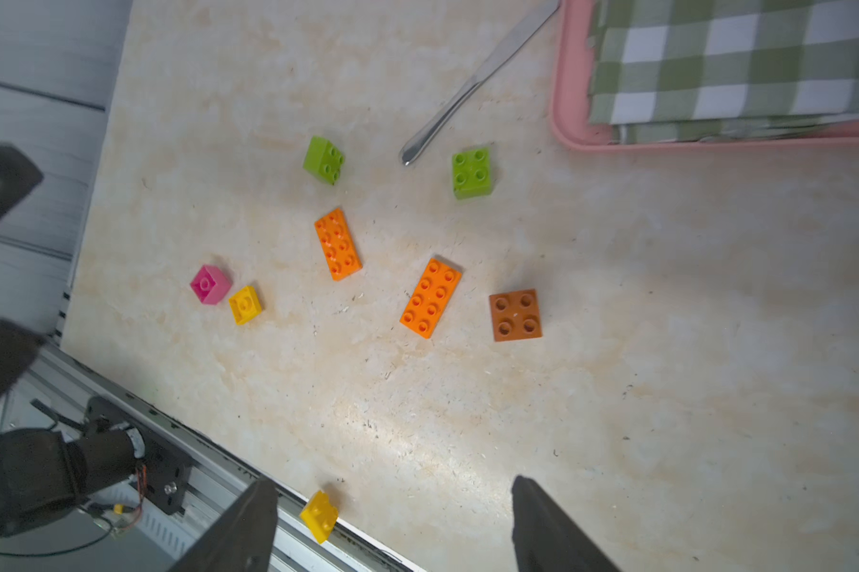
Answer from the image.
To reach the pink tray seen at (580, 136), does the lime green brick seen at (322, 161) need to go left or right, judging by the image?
right
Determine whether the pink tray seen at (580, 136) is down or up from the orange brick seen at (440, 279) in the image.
up
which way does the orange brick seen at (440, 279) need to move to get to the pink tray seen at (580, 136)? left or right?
right
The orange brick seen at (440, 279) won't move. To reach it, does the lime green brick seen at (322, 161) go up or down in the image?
down
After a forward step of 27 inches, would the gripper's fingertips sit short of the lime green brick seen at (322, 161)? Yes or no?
no
